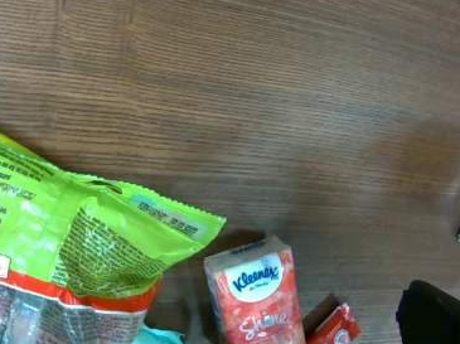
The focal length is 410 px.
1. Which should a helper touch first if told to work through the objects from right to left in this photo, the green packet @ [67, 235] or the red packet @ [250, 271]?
The red packet
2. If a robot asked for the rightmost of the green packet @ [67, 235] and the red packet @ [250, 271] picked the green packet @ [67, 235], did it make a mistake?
Yes
